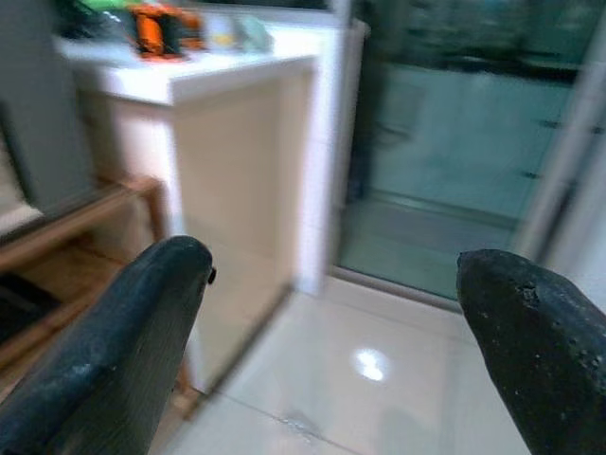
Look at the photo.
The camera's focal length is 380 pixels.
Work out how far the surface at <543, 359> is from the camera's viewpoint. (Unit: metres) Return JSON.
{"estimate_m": 0.069}
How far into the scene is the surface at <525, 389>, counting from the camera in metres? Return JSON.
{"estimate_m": 0.074}
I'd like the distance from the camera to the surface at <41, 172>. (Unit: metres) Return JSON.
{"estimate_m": 0.456}
